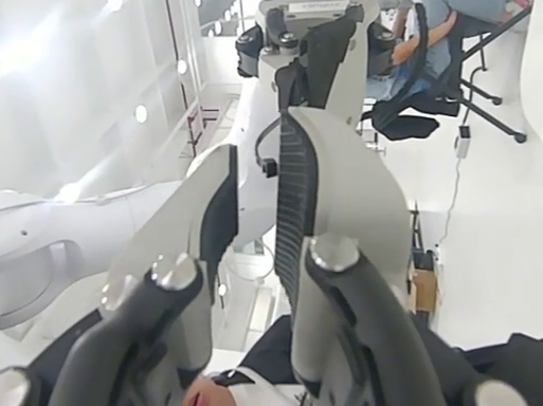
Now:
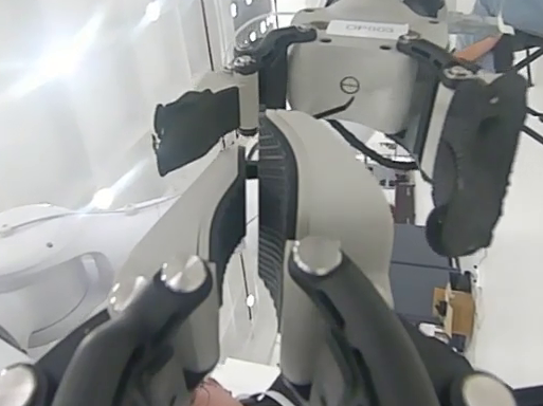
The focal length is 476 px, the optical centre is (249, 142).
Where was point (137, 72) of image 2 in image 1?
[100, 63]
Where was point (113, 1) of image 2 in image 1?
out of view
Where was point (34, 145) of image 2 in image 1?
out of view
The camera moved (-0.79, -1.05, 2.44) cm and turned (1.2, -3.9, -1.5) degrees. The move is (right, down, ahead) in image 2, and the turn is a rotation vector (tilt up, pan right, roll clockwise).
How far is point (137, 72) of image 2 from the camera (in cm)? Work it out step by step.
Same point in image 1: (100, 63)
Lens distortion: small
Corrected for the turn = (100, 63) rotated by (-1.2, 3.9, 1.5) degrees = (137, 71)
Parallax in y = 71 - 72 = -1 px, too small to triangulate
Depth by eye ≈ 555.4 cm
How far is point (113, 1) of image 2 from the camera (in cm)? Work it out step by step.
Same point in image 1: out of view, so can't triangulate
Depth by eye ≈ 524.3 cm
